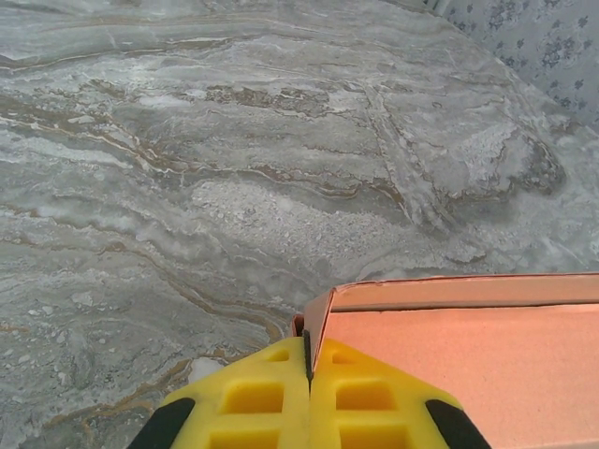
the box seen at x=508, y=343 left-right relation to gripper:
Right
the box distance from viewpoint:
105 mm
